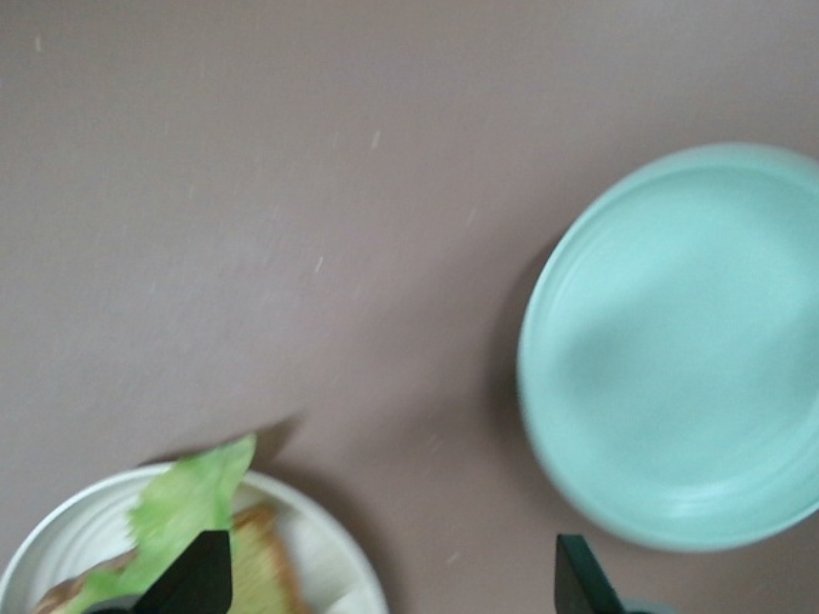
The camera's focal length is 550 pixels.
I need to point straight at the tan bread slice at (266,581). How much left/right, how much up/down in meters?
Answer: left: 0.075 metres and down: 0.074 metres
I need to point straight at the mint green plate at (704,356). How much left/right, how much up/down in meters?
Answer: right: 0.155 metres and up: 0.038 metres
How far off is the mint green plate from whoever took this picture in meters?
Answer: 0.293 metres
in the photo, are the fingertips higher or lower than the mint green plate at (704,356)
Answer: lower
